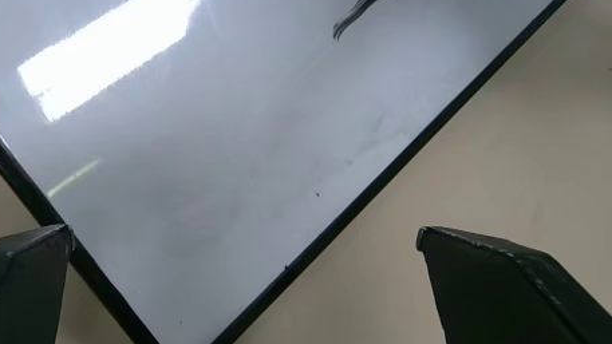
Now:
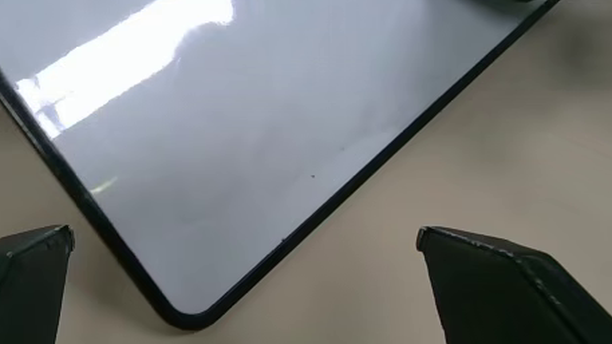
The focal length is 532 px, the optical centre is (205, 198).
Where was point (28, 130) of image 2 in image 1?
out of view
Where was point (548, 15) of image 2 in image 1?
[563, 8]
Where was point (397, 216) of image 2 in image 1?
[411, 236]
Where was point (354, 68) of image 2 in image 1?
[361, 71]
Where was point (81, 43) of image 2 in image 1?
[52, 49]
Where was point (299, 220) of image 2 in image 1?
[304, 243]
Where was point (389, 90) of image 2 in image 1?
[398, 94]
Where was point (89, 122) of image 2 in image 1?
[63, 141]
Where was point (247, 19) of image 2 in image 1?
[242, 17]
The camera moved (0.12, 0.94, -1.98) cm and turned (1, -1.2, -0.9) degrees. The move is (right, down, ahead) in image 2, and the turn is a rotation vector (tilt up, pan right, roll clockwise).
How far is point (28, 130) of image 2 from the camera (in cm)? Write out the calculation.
In image 1: out of view, so can't triangulate
Depth by eye ≈ 14.6 cm
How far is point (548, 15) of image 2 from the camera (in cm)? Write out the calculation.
In image 1: (563, 8)
Lens distortion: small
Corrected for the turn = (563, 8) rotated by (-1, 1.2, 0.9) degrees = (580, 22)
Parallax in x = 580 − 548 = 32 px
Pixels from centre = 580 − 205 = 375 px
Depth = (focal length × move right − pixels from centre × move ahead) ÷ parallax = (532 × 0.12 − 375 × (-1.98)) ÷ 32 = (63.84 − (-742.5)) ÷ 32 = 806.34 ÷ 32 = 25.2 cm
